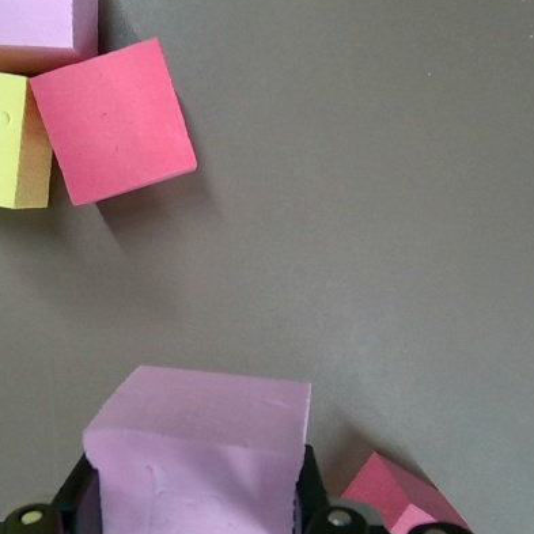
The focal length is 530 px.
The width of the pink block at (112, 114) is 2.3 in.
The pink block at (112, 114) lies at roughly 9.4 in from the camera.
